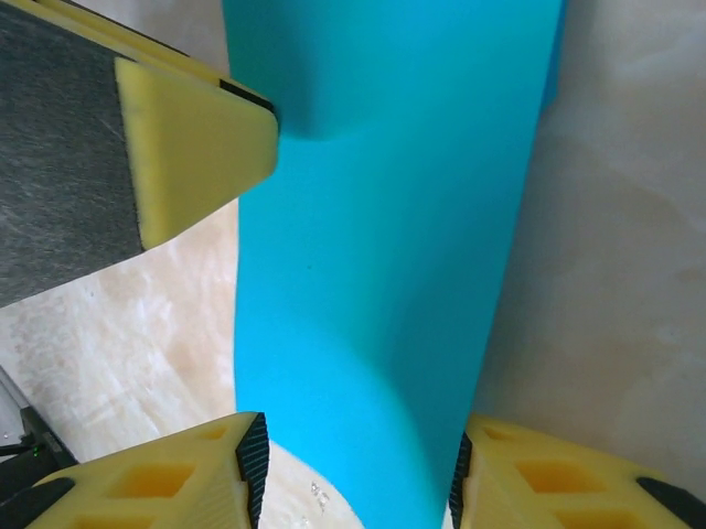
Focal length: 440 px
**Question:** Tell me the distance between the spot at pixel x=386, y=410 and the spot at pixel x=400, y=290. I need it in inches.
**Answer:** approx. 1.2 in

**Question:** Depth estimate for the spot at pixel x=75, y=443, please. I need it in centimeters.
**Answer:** approx. 37.6 cm

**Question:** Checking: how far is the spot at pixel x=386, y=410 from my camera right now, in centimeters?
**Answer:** approx. 11.0 cm

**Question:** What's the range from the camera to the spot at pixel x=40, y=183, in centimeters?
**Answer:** approx. 7.4 cm

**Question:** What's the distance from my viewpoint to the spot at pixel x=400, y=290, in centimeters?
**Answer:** approx. 10.4 cm

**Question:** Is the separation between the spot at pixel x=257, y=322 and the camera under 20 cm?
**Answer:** yes

